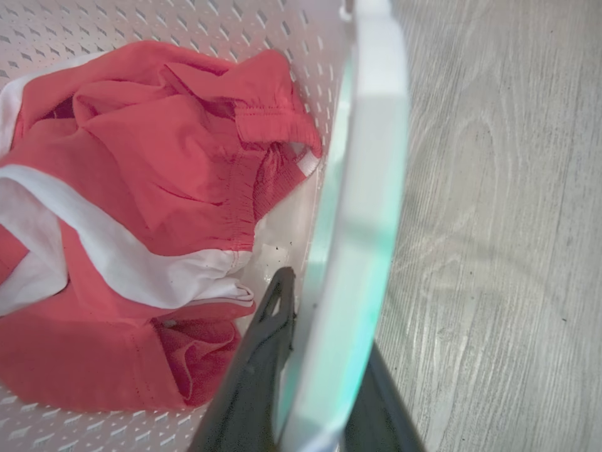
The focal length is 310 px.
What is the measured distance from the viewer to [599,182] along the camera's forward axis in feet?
0.73

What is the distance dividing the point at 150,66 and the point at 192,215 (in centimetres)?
8.5

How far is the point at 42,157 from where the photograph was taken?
124mm

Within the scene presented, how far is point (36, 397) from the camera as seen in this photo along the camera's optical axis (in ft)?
0.49

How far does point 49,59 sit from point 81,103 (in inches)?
2.13

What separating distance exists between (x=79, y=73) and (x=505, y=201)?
0.958 ft

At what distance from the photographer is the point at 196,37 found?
0.537 feet

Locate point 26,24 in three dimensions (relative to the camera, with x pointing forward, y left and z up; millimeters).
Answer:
(166, 156, 114)

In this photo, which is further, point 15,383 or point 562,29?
point 562,29

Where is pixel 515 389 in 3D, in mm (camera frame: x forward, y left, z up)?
(219, -157, -120)

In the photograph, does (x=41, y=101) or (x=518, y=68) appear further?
(x=518, y=68)

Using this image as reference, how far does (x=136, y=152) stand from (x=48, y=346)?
0.365 ft

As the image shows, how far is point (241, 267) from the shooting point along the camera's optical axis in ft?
0.60

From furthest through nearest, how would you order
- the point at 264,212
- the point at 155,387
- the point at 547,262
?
the point at 547,262
the point at 264,212
the point at 155,387

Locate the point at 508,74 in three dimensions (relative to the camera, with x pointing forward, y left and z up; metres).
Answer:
(0.237, -0.165, 0.120)

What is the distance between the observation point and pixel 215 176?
16.9 centimetres

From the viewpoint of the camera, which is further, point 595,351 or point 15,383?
point 595,351

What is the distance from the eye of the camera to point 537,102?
23.3 cm

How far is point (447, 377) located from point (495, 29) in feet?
0.91

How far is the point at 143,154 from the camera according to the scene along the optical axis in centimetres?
15.7

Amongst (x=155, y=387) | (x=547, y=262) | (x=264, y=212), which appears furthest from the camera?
(x=547, y=262)

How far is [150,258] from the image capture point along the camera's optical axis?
0.15 meters

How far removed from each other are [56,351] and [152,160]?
0.362 ft
